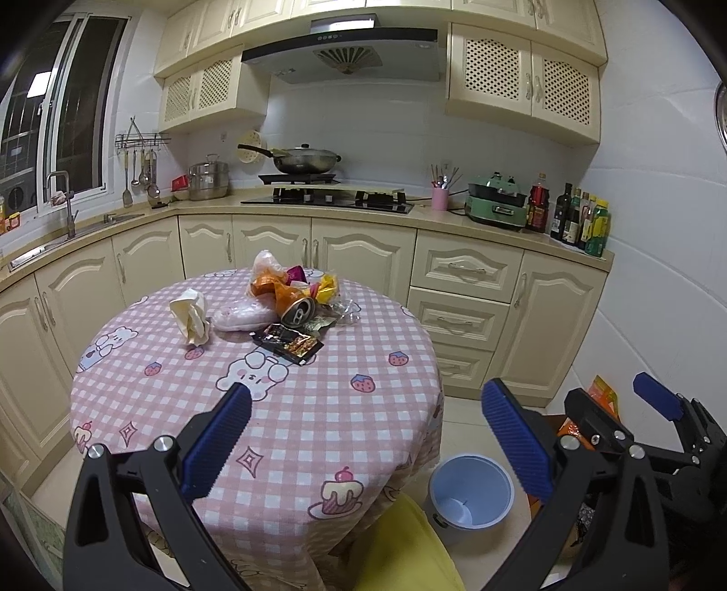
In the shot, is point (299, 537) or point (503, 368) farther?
point (503, 368)

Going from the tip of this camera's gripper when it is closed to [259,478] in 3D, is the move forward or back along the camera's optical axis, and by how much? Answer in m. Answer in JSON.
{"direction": "forward", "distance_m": 0.057}

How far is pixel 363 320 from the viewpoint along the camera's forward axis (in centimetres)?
44.1

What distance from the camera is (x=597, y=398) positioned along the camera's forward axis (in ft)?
2.309

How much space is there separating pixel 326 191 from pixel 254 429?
1139mm

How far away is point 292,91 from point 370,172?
748 mm

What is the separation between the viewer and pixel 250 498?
168 millimetres

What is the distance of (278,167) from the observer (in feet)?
3.909

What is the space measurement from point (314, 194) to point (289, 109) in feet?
2.445

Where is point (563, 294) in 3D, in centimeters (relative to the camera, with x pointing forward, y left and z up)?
(89.8, -76.9, 3.9)

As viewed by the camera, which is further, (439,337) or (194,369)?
(439,337)

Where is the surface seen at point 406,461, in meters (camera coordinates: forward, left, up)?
(0.234, -0.038, -0.149)

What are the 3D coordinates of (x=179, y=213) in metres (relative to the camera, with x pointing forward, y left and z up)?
(1.160, 0.965, 0.470)

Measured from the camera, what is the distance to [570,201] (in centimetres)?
91.1

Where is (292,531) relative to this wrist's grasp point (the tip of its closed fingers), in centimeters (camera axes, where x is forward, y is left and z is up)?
(2.5, 5.6, -13.9)

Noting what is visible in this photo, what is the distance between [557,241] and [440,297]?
1.972 ft

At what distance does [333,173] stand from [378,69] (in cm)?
65.7

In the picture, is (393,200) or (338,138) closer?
(393,200)

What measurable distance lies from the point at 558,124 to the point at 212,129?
6.868 ft

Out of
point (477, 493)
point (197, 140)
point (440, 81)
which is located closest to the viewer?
point (477, 493)

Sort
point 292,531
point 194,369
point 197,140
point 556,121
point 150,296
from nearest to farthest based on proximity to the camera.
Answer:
point 292,531 < point 194,369 < point 150,296 < point 556,121 < point 197,140

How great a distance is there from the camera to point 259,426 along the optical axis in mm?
238

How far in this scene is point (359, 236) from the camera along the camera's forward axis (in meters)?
1.017

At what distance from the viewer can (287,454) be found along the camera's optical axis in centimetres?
21.4

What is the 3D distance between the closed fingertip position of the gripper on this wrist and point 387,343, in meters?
0.261

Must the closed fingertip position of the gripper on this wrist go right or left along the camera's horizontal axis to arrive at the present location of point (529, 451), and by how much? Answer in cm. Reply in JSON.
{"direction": "right", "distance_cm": 5.2}

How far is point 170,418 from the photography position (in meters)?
0.221
